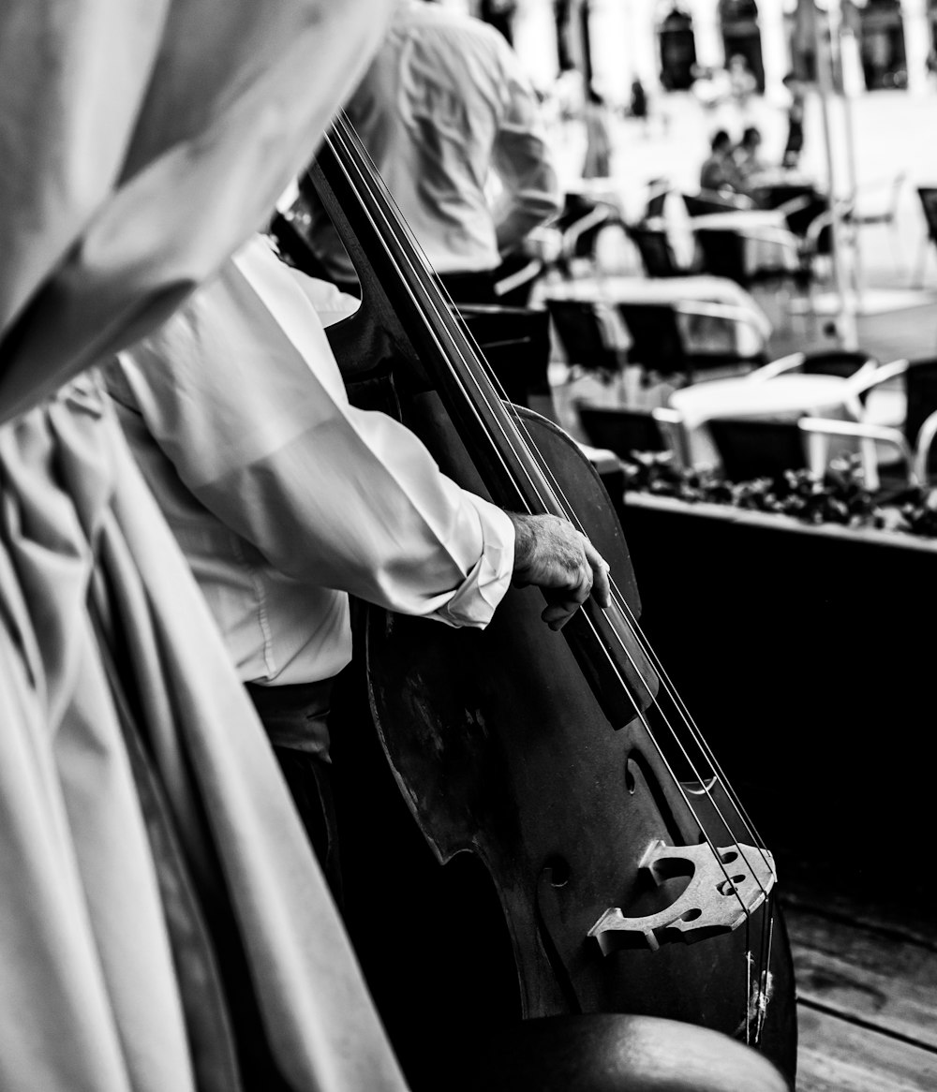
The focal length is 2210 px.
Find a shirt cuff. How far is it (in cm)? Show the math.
Pixel: (483, 571)
Edge pixels: (468, 625), (500, 509)
Apparent size = √((500 - 468)² + (625 - 509)²) = 120 px
Physical size ≈ 11.7 cm
Distance from the camera = focal length · physical size / apparent size = 2210 · 11.7 / 120 = 215.5 cm
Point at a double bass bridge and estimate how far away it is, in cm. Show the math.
Pixel: (698, 901)
Edge pixels: (595, 938), (772, 860)
Apparent size = √((772 - 595)² + (938 - 860)²) = 193 px
Physical size ≈ 20.4 cm
Distance from the camera = focal length · physical size / apparent size = 2210 · 20.4 / 193 = 233.6 cm
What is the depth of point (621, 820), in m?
2.414
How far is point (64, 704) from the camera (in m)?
1.671
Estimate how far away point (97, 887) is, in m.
1.674
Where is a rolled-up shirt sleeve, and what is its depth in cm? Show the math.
Pixel: (309, 454)
Edge pixels: (171, 320), (486, 622)
Apparent size = √((486 - 171)² + (622 - 320)²) = 436 px
Physical size ≈ 39.8 cm
Distance from the camera = focal length · physical size / apparent size = 2210 · 39.8 / 436 = 201.7 cm
